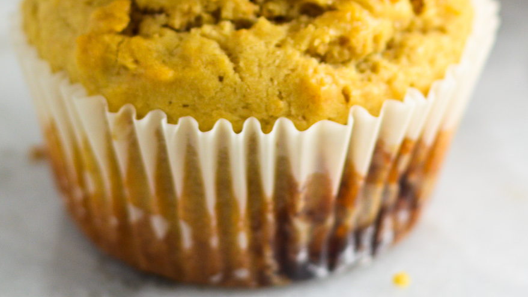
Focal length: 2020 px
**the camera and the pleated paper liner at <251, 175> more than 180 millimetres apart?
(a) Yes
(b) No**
(a)

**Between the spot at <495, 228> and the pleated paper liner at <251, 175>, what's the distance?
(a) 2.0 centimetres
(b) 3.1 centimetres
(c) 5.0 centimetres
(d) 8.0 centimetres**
(c)

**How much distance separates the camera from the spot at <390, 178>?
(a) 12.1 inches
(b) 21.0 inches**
(a)

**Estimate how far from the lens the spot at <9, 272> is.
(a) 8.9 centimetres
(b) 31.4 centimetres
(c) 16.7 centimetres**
(b)

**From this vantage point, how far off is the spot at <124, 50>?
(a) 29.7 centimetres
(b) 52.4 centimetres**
(a)

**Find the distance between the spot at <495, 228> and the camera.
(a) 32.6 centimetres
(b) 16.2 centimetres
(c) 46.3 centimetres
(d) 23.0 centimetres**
(a)

